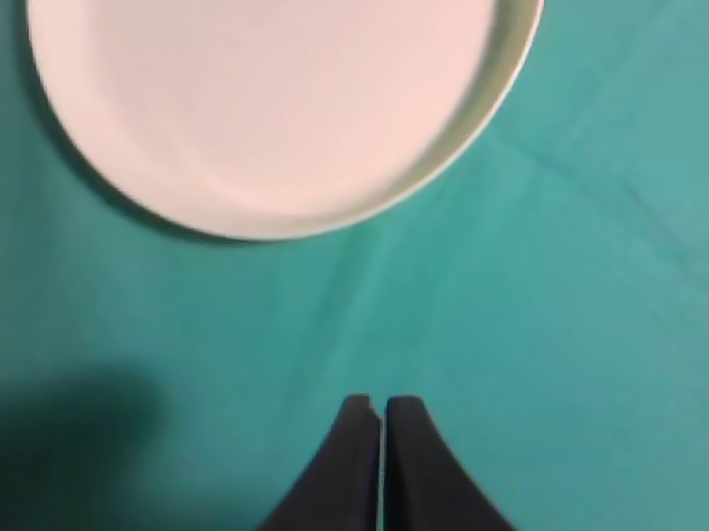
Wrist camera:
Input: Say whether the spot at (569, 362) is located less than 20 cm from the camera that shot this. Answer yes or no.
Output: No.
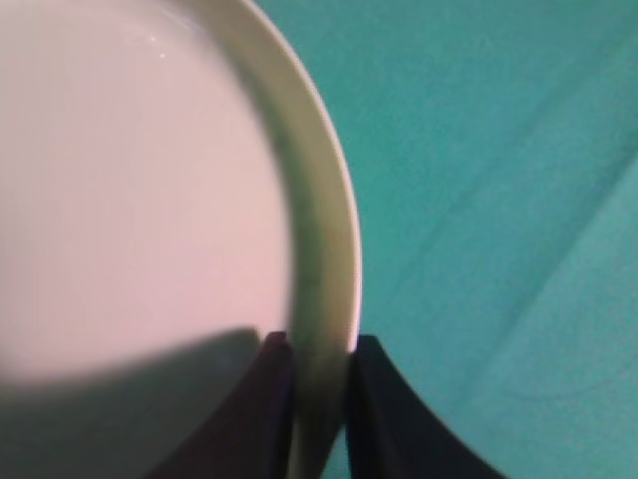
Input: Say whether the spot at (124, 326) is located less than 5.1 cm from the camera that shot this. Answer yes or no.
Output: No.
